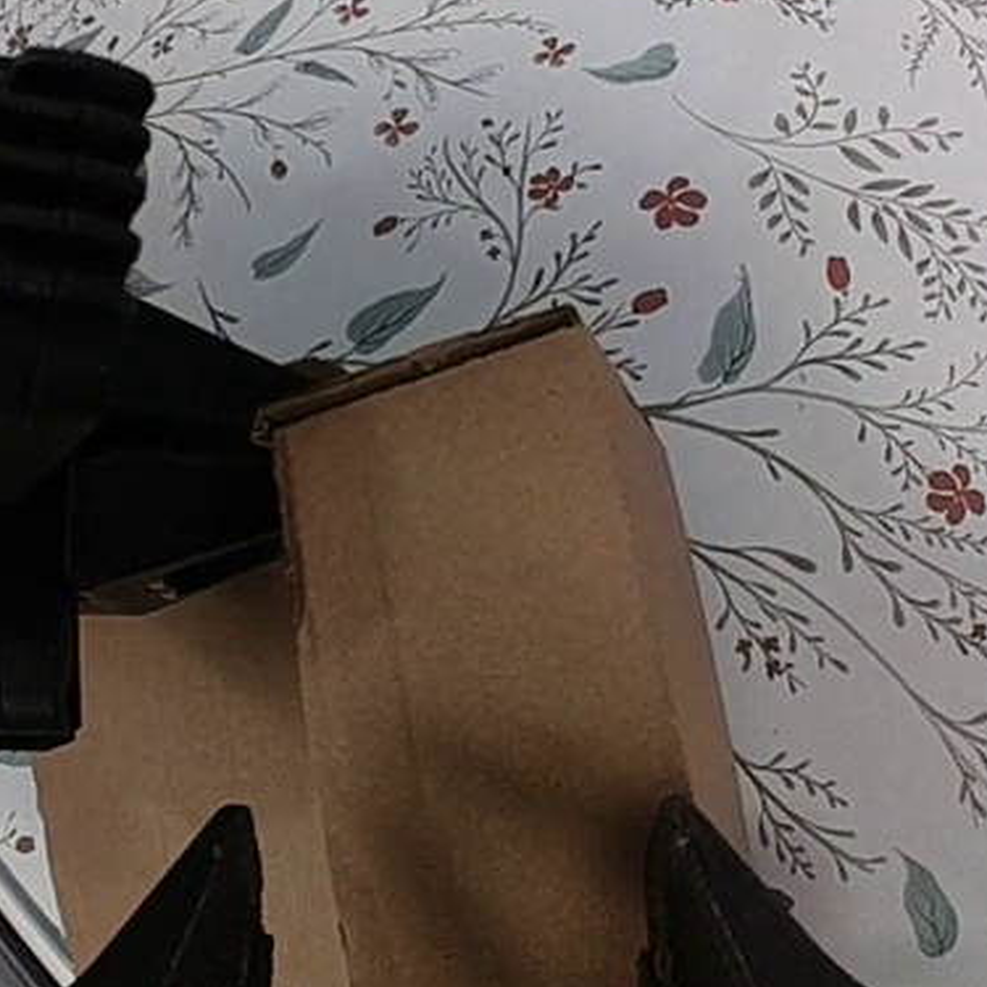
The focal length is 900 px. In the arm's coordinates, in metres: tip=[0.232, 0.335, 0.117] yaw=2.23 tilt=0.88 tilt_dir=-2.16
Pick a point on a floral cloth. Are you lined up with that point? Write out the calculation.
Floral cloth: at (854, 77)
Where the gripper would land if it went straight down: (481, 833)
Offset right in the picture ≈ 0.086 m
Offset up in the picture ≈ 0.176 m
Picture right, in the arm's axes = (cos(yaw), sin(yaw)) = (cos(2.23), sin(2.23)) = (-0.612, 0.790)
Picture up, in the arm's axes = (-sin(yaw), cos(yaw)) = (-0.790, -0.612)
Move = offset right × picture right + offset up × picture up = 0.086 × (-0.612, 0.790) + 0.176 × (-0.790, -0.612) = (-0.192, -0.040) m
Goal = tip + move = (0.232, 0.335) + (-0.192, -0.040) = (0.040, 0.295) m
Length of the move = √((-0.192)² + (-0.040)²) = 0.196 m
Lined up (within 0.02 m)? 0.196 ≥ 0.02, so no
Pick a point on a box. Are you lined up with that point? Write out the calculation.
Box: at (480, 690)
Where the gripper would land if it went straight down: (481, 833)
Offset right in the picture ≈ 0.000 m
Offset up in the picture ≈ 0.019 m
Picture right, in the arm's axes = (cos(yaw), sin(yaw)) = (cos(2.23), sin(2.23)) = (-0.612, 0.790)
Picture up, in the arm's axes = (-sin(yaw), cos(yaw)) = (-0.790, -0.612)
Move = offset right × picture right + offset up × picture up = 0.000 × (-0.612, 0.790) + 0.019 × (-0.790, -0.612) = (-0.015, -0.012) m
Goal = tip + move = (0.232, 0.335) + (-0.015, -0.012) = (0.217, 0.323) m
Length of the move = √((-0.015)² + (-0.012)²) = 0.019 m
Lined up (within 0.02 m)? 0.019 < 0.02, so yes
